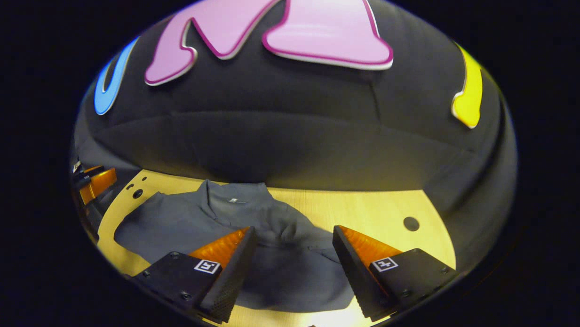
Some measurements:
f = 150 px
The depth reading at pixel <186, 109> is 19.8 centimeters.
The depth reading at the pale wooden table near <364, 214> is 32.6 centimeters.
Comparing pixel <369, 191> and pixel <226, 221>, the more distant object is pixel <369, 191>.
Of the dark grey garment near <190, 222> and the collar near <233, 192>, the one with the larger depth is the collar.
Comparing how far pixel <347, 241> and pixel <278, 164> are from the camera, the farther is pixel <278, 164>.
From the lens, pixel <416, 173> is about 31.0 centimeters away.
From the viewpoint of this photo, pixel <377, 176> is 32.7 centimeters away.
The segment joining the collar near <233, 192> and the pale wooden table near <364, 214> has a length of 34.1 centimeters.
